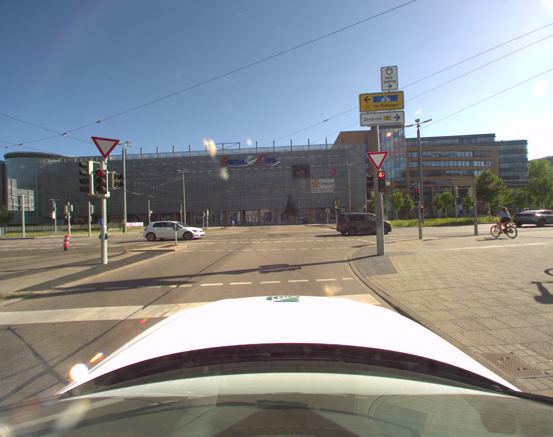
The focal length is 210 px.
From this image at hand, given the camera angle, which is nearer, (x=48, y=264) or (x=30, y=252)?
(x=48, y=264)

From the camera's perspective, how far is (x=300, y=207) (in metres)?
62.5

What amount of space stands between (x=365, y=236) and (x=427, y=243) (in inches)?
191

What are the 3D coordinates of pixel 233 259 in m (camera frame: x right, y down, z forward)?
(-1.76, 1.57, 7.74)

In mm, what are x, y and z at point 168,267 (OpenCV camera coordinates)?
(-3557, 1568, 6573)

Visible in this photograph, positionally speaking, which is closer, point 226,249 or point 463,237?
point 226,249

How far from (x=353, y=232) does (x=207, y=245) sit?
428 inches

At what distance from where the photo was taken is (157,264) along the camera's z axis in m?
6.95

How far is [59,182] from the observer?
6984 centimetres

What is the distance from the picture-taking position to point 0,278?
5.46 m

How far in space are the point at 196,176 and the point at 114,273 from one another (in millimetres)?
63804

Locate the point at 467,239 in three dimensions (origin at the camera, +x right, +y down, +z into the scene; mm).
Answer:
(10170, 1184, 11249)

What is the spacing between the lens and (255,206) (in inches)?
2487

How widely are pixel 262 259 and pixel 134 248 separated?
7718 millimetres

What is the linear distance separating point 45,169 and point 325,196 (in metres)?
91.7

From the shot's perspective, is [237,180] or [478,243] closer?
[478,243]

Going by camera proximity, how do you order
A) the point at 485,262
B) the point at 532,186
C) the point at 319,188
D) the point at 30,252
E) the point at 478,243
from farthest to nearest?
the point at 319,188 → the point at 532,186 → the point at 30,252 → the point at 478,243 → the point at 485,262

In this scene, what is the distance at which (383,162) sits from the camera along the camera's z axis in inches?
314

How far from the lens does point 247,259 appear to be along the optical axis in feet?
25.4

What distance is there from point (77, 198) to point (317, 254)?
88542 mm

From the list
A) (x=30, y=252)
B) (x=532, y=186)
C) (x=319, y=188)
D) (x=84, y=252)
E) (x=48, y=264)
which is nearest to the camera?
(x=48, y=264)

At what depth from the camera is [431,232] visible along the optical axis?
16358mm

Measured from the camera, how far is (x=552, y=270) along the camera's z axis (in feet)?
15.5
